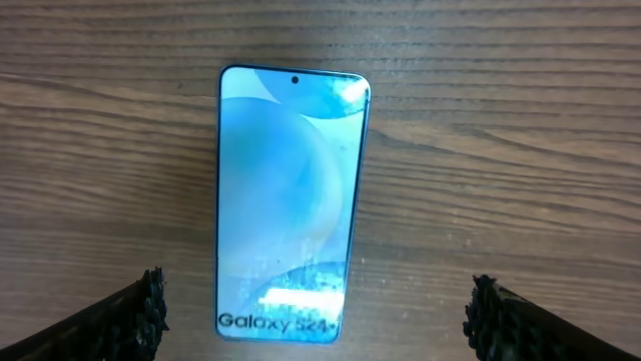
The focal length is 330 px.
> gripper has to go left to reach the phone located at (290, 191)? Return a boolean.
true
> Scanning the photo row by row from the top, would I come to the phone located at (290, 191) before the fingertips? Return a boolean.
true
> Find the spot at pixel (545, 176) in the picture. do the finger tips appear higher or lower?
lower
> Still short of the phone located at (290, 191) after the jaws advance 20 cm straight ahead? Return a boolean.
false
